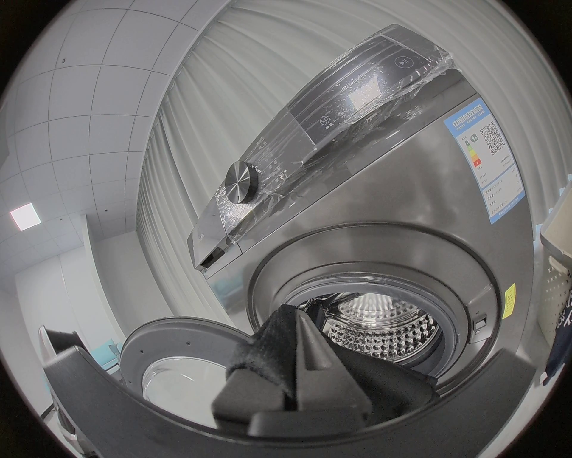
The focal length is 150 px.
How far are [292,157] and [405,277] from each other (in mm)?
187

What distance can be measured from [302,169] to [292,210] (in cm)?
5.0

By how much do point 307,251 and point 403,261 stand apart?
0.118 meters

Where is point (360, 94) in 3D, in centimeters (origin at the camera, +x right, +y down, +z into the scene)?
(7.0, -12.8, 10.9)

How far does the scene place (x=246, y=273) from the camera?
10.53 inches

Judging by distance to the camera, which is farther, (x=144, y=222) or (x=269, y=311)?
(x=144, y=222)

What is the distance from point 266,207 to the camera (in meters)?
0.199

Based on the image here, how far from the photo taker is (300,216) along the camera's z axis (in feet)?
0.597

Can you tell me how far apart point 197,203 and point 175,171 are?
1.826 feet

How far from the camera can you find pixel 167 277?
2.112 meters

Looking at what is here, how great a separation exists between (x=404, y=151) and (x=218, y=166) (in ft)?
3.492

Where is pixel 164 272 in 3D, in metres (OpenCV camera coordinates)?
(-2.094, 0.746, 2.172)

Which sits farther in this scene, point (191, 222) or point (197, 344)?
point (191, 222)

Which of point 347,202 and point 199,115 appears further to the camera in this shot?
point 199,115

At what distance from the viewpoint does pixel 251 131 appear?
780 millimetres

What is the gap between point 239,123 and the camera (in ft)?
2.648

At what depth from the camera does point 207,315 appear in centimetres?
161.3

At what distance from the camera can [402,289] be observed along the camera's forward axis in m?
0.145

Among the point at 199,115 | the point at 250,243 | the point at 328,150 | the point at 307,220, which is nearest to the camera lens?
the point at 328,150

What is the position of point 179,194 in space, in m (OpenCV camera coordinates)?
(-0.998, -0.320, 1.255)

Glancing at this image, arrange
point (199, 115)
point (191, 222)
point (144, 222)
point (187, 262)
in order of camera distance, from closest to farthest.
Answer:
1. point (199, 115)
2. point (191, 222)
3. point (187, 262)
4. point (144, 222)

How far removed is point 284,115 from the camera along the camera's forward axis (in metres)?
0.162

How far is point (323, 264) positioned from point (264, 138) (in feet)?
0.601
